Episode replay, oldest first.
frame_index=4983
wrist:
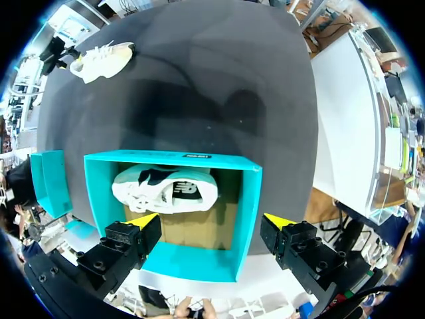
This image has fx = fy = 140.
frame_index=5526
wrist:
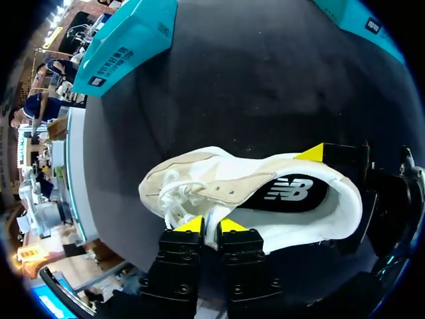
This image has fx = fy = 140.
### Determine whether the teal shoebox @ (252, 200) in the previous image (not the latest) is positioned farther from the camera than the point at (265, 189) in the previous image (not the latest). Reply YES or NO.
NO

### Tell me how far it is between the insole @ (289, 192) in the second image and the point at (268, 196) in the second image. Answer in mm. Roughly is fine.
26

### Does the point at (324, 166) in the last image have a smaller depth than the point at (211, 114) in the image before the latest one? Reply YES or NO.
YES

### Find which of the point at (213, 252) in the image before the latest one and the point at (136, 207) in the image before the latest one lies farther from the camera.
point at (213, 252) in the image before the latest one

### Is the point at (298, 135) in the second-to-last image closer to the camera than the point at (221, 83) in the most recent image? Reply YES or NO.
NO

